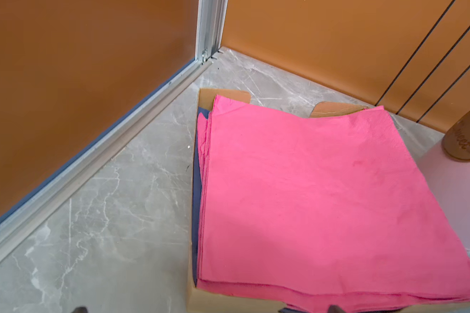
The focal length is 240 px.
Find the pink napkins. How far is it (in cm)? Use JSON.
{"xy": [318, 203], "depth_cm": 21.3}
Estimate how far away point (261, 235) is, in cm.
19.0
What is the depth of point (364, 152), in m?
0.251
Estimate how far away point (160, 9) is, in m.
0.343
